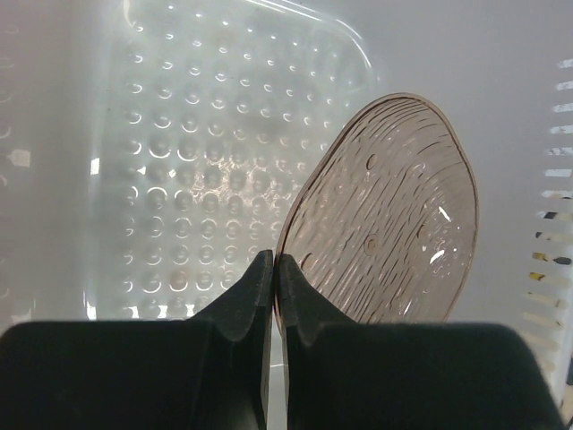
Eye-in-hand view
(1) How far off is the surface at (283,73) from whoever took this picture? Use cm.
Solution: 25.8 centimetres.
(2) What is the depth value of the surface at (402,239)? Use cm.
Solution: 19.3 centimetres.
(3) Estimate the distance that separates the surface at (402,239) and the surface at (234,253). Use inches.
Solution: 4.7 inches.
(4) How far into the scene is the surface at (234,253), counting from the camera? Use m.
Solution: 0.257 metres.
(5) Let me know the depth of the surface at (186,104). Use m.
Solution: 0.231 metres.
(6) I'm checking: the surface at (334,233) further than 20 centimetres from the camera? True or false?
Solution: False.
